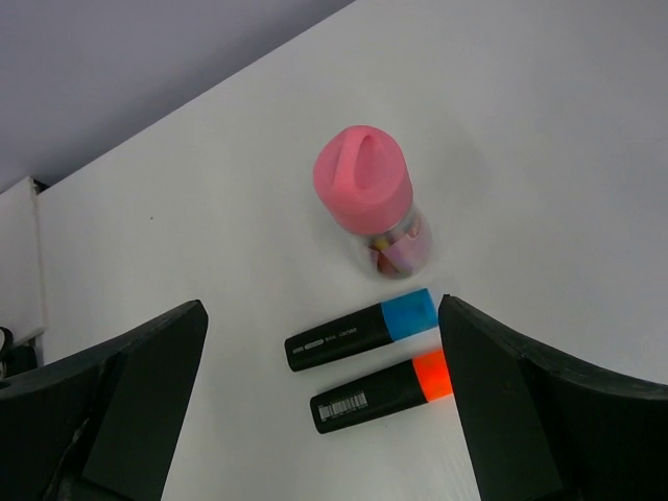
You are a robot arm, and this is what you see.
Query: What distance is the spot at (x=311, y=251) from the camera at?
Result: 12.4 inches
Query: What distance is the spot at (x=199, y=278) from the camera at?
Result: 13.3 inches
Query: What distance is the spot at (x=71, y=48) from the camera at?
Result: 13.8 inches
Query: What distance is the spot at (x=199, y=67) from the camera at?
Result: 16.1 inches
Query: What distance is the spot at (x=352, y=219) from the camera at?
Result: 7.3 inches
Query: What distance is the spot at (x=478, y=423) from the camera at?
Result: 4.3 inches
